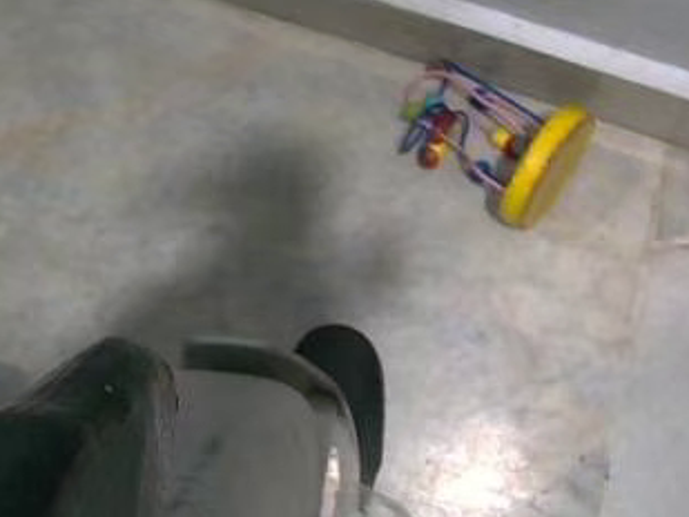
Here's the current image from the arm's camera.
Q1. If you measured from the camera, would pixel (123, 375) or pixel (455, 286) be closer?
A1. pixel (123, 375)

